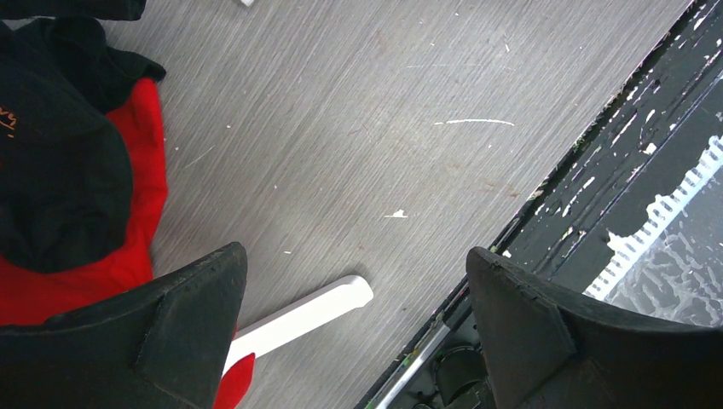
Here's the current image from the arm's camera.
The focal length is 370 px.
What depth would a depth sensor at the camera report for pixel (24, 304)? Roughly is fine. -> Approx. 28cm
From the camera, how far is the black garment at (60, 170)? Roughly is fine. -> Approx. 29cm
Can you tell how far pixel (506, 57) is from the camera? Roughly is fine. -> Approx. 35cm
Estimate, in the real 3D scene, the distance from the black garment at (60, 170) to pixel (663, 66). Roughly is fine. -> Approx. 55cm
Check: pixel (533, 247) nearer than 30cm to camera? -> No
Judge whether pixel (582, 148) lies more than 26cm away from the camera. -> Yes
